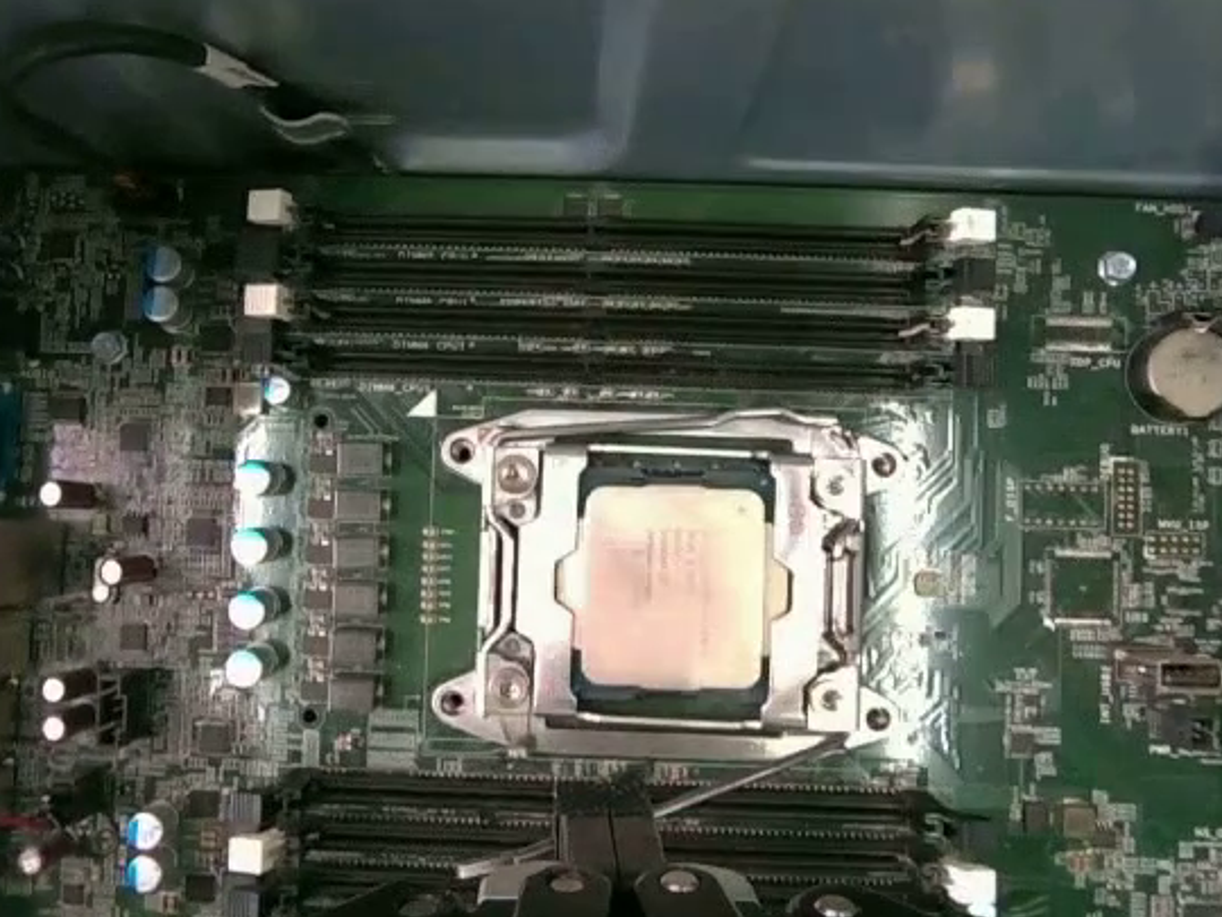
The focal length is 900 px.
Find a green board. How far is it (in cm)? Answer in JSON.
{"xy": [1098, 596], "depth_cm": 19.9}
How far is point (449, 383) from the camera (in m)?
0.202
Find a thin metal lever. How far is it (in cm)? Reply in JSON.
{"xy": [702, 795], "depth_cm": 19.5}
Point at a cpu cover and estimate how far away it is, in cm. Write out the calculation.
Pixel: (820, 571)
Endpoints: (478, 581), (862, 588)
Size in the image = √((862 - 478)² + (588 - 581)²) = 384 px
Actual size ≈ 8.3 cm
Distance = focal length × actual size / size in the image = 900 × 8.3 / 384 = 19.5 cm
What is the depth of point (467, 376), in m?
0.201
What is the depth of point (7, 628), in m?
0.192
